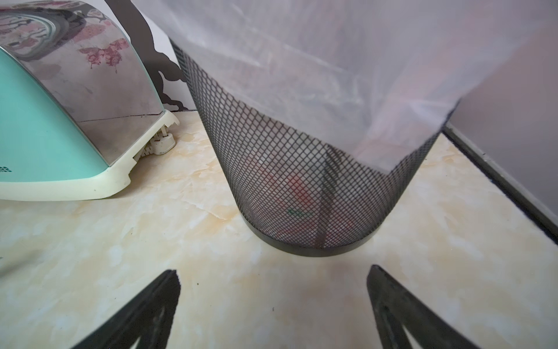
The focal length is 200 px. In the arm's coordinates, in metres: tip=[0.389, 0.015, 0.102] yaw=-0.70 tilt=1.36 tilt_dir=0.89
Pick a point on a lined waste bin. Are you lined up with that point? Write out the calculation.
Lined waste bin: pixel (314, 202)
Where the gripper would land if it went straight down: (283, 333)
Error right in the image ≈ 0.029 m
Error up in the image ≈ 0.051 m
Image right, in the arm's axes = (cos(yaw), sin(yaw)) = (cos(-0.70), sin(-0.70)) = (0.765, -0.644)
Image up, in the arm's axes = (-sin(yaw), cos(yaw)) = (0.644, 0.765)
Move = error right * image right + error up * image up = 0.029 * (0.765, -0.644) + 0.051 * (0.644, 0.765) = (0.055, 0.020) m
New position = tip + move = (0.389, 0.015) + (0.055, 0.020) = (0.444, 0.035) m
Length of the move = sqrt(0.055^2 + 0.020^2) = 0.059 m
Lined up (within 0.02 m)? 0.059 >= 0.02, so no
